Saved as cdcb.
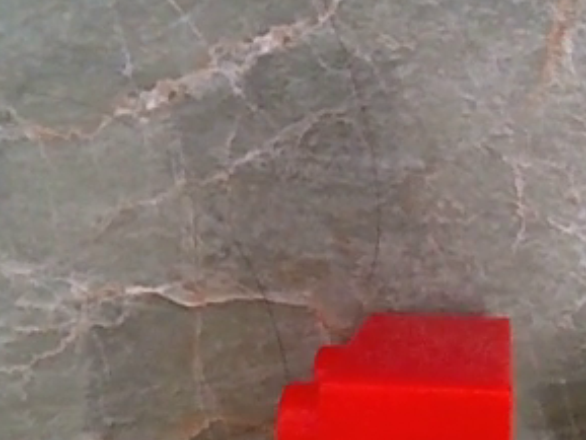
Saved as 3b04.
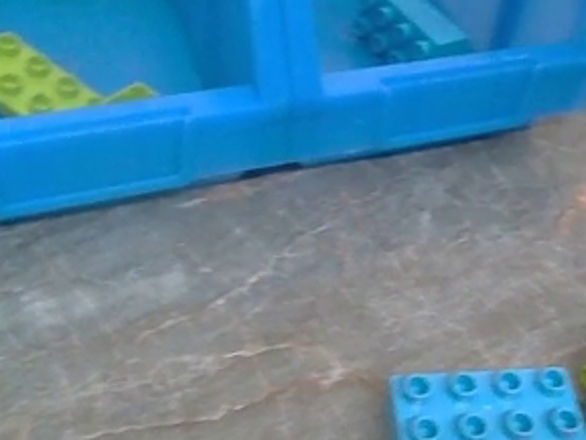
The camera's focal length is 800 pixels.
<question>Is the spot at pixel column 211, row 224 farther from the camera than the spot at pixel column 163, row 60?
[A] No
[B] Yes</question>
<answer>[A] No</answer>
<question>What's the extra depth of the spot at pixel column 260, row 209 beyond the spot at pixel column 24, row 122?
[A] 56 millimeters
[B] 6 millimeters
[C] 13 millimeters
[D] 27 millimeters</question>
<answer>[A] 56 millimeters</answer>
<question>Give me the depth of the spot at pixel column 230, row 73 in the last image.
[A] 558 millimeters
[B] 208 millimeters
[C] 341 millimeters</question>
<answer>[C] 341 millimeters</answer>
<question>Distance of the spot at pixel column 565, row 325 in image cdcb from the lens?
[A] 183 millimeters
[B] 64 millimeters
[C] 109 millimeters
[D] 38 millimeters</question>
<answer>[C] 109 millimeters</answer>
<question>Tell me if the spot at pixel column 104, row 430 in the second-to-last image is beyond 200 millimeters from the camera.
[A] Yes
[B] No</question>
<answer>[B] No</answer>
